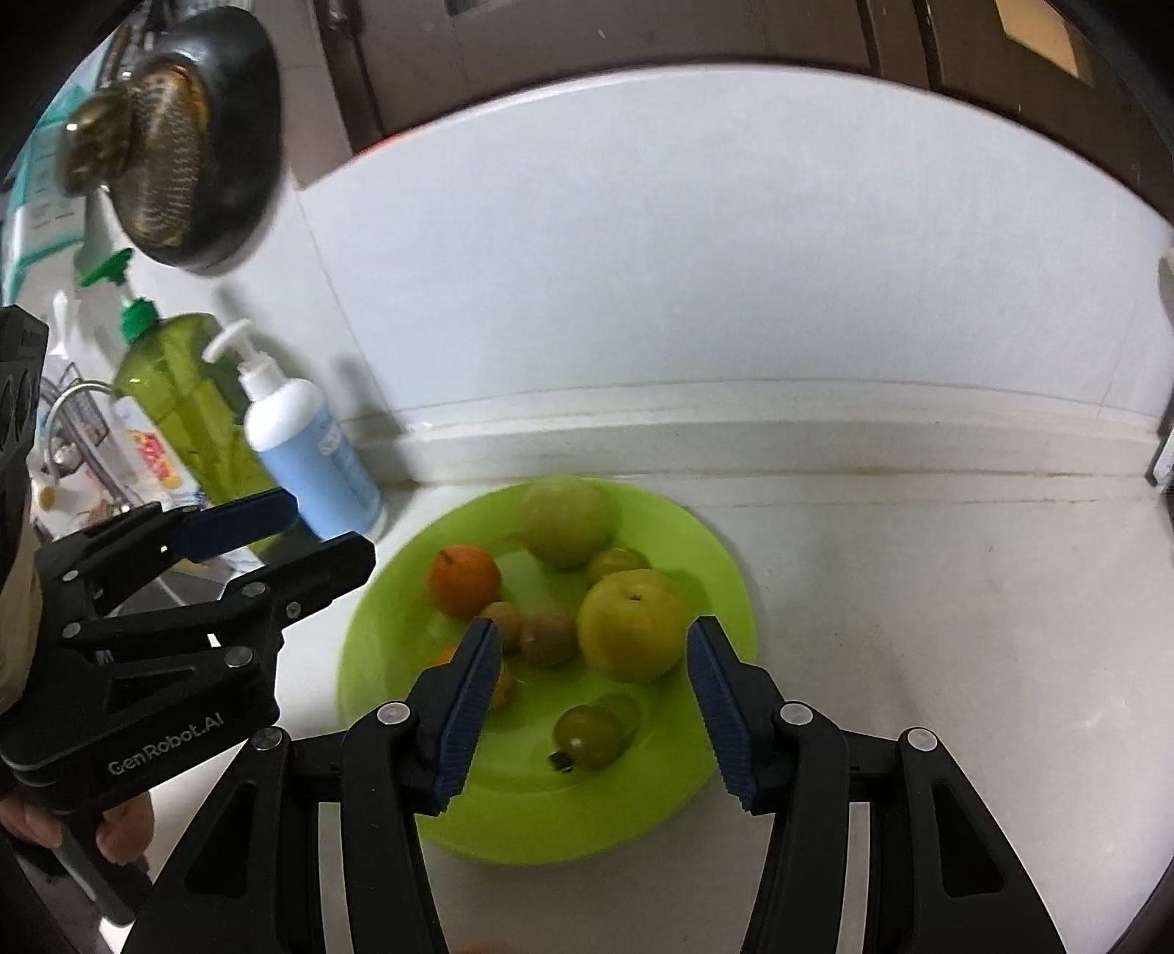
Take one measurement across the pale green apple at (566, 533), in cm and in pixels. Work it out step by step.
Actual size ≈ 5.1 cm
Endpoints: (564, 570), (571, 476)
Apparent size = √((571 − 564)² + (570 − 476)²) = 94 px
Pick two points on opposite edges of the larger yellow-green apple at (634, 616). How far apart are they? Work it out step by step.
Actual size ≈ 5.1 cm
Endpoints: (615, 680), (649, 568)
Apparent size = √((649 − 615)² + (680 − 568)²) = 117 px
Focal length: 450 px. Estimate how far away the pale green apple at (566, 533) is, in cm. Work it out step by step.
Depth = focal length × actual size / apparent size = 450 × 5.1 / 94 = 24.4 cm
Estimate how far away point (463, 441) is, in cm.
31.7
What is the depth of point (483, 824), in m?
0.153
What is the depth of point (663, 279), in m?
0.225
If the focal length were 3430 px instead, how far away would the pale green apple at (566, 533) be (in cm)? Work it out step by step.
Depth = focal length × actual size / apparent size = 3430 × 5.1 / 94 = 186.1 cm
